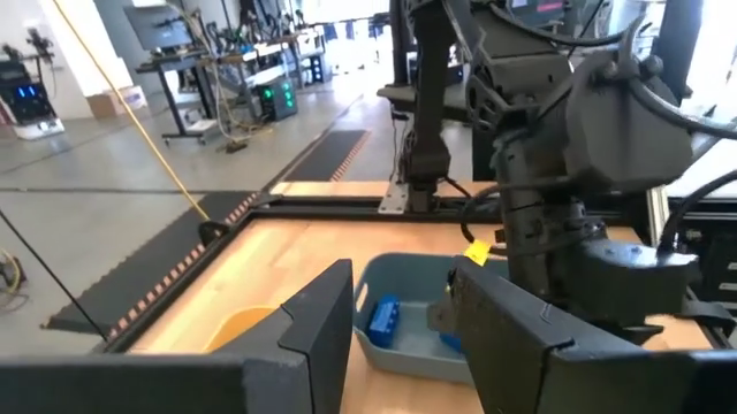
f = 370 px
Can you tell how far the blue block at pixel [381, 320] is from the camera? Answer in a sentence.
The blue block at pixel [381, 320] has a depth from the camera of 46.0 centimeters.
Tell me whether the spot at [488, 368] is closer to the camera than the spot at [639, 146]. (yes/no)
yes
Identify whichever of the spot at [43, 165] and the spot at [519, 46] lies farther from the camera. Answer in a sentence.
Ranking the spot at [43, 165] and the spot at [519, 46] by depth, the farther comes out as the spot at [43, 165].
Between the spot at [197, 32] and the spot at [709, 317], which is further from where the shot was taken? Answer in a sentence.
Between the spot at [197, 32] and the spot at [709, 317], the one that lies farther from the camera is the spot at [197, 32].
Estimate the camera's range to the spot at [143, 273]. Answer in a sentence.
The picture puts the spot at [143, 273] at a depth of 218.6 centimeters.
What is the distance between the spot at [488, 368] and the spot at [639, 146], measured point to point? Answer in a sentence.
Going straight from the spot at [488, 368] to the spot at [639, 146] covers 17.5 centimeters.
